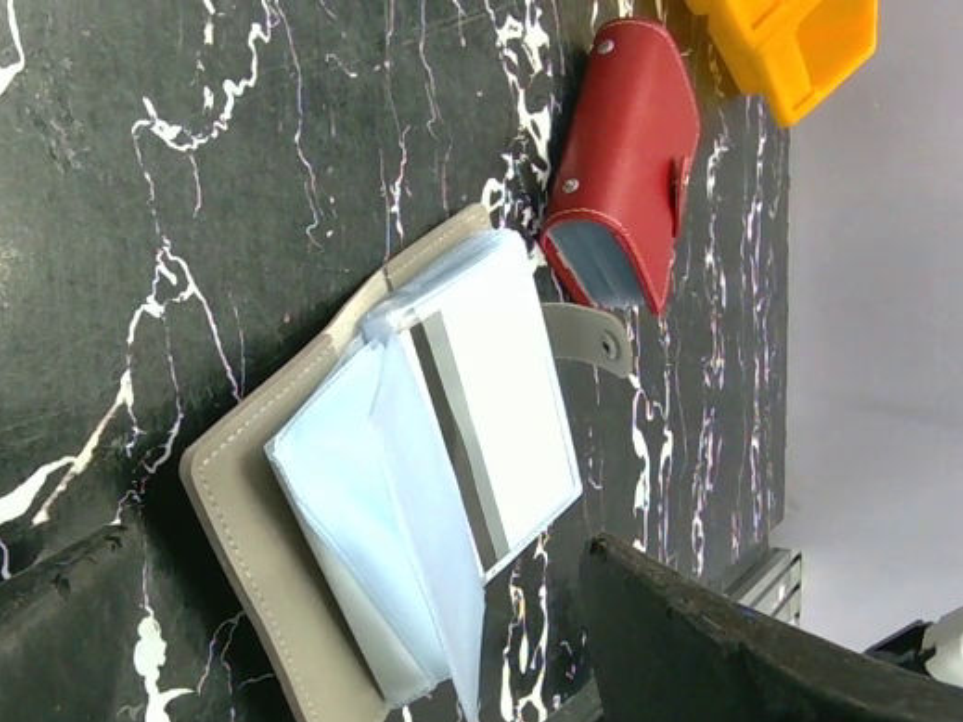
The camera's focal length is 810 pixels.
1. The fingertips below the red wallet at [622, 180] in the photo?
Yes.
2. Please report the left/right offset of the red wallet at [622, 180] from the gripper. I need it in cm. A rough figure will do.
10 cm right.
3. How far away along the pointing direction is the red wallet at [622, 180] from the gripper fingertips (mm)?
191 mm.
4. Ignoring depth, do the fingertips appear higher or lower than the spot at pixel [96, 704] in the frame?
Higher.
